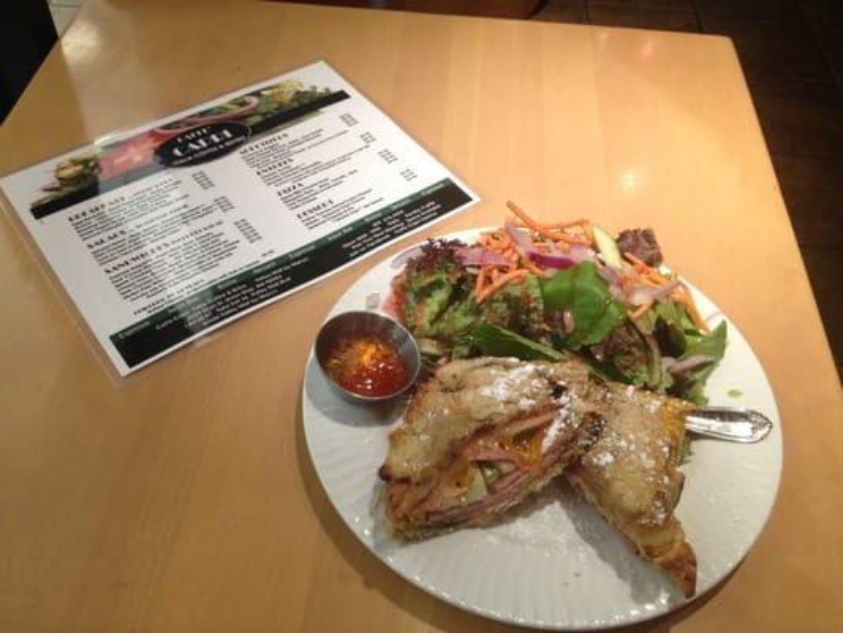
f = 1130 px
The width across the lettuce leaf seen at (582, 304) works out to 5.0 cm.
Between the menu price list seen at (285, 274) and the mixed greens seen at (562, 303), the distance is 19.4 cm.
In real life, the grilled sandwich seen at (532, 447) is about 16.5 cm long.
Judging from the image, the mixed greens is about 21.4 cm long.
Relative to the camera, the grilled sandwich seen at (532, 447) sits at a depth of 64.4 cm.
